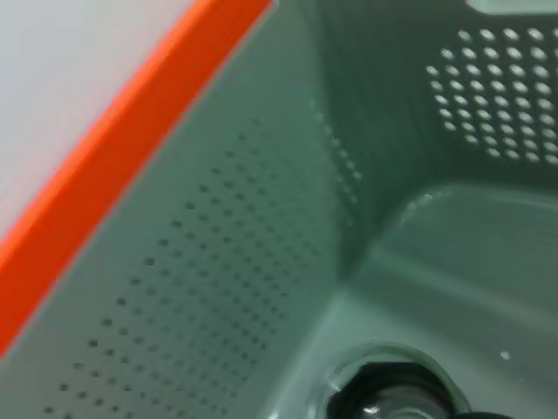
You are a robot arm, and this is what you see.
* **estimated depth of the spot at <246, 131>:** 10 inches
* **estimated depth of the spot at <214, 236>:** 10 inches
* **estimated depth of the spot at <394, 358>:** 10 inches
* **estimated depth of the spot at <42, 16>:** 7 inches
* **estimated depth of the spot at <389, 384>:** 10 inches
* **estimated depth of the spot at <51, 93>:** 8 inches
